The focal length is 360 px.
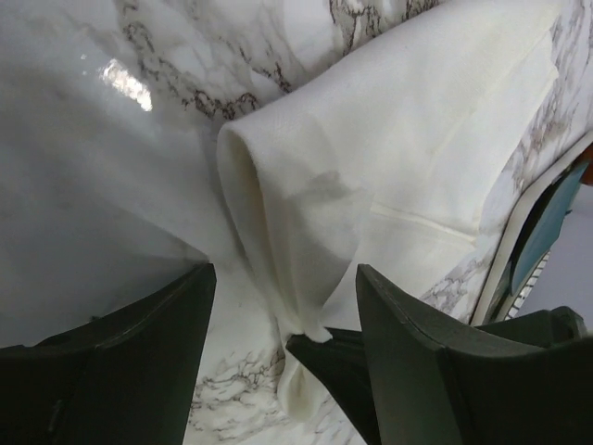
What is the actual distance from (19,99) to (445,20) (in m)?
0.168

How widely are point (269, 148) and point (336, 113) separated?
3.5 centimetres

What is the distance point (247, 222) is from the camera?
148 millimetres

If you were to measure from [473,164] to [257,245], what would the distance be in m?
0.209

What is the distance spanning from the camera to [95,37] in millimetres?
91

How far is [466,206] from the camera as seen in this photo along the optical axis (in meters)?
0.314

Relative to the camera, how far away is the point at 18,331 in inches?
4.34

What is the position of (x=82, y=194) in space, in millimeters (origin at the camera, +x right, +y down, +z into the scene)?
(-63, -10, 105)

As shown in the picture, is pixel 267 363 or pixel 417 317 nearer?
pixel 417 317

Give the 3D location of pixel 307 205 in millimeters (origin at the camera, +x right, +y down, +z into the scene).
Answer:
(3, -9, 146)

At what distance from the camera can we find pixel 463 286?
459 millimetres

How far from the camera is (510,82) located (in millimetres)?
262

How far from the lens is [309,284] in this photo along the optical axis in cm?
17.4

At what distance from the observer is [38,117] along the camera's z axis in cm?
9.0

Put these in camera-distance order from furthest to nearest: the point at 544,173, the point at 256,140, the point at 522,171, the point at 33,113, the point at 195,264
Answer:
the point at 544,173 → the point at 522,171 → the point at 195,264 → the point at 256,140 → the point at 33,113

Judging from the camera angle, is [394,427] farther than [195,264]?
No

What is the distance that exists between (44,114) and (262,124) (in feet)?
0.198
